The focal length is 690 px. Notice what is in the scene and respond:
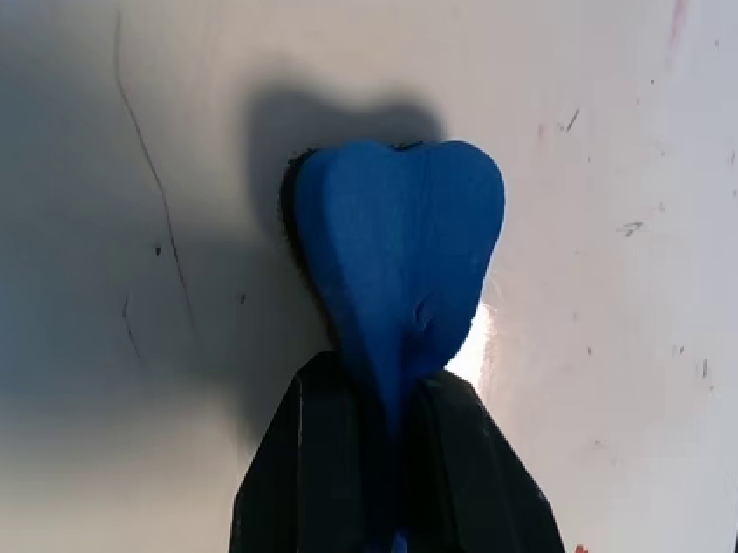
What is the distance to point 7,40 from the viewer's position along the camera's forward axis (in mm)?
96

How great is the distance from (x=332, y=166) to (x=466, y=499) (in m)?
0.050

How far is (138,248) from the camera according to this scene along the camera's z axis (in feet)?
0.367

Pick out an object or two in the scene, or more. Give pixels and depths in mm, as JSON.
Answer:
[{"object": "eraser", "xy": [395, 255], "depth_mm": 107}]

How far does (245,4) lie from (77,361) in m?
0.064

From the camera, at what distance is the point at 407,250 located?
4.26 inches

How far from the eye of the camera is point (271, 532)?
7.8 centimetres

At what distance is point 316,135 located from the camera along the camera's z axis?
122mm

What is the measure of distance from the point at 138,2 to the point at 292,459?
0.071m

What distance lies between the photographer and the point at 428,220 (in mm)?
110

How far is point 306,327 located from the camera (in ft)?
0.429

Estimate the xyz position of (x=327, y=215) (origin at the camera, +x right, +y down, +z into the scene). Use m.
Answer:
(-0.006, -0.009, 0.101)

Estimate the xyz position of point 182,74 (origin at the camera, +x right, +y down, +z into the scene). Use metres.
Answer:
(-0.029, -0.032, 0.109)

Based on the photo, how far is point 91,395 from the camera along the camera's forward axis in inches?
4.48
